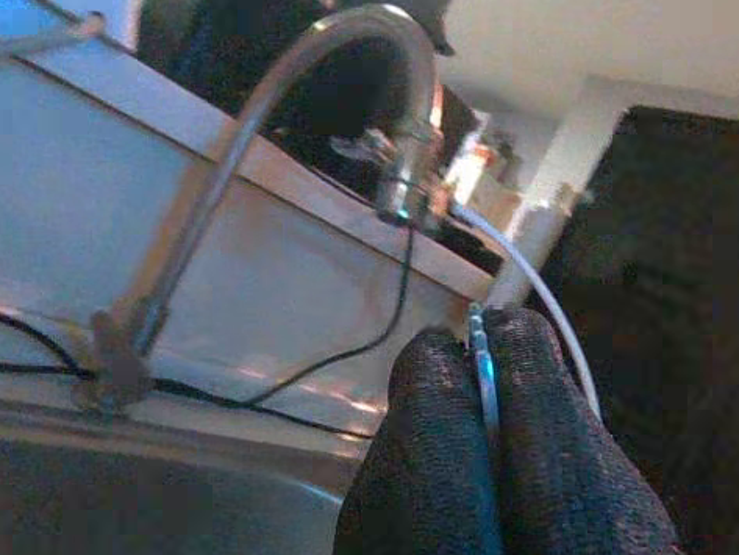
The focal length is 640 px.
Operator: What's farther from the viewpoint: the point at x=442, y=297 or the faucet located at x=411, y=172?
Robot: The point at x=442, y=297.
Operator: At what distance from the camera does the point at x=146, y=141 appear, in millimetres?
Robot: 458 millimetres.
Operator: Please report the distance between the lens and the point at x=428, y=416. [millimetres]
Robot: 70 millimetres.
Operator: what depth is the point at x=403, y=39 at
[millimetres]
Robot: 370 millimetres.
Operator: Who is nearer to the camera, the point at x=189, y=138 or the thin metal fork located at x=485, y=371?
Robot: The thin metal fork located at x=485, y=371.
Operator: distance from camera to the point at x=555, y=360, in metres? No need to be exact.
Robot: 0.08 metres.
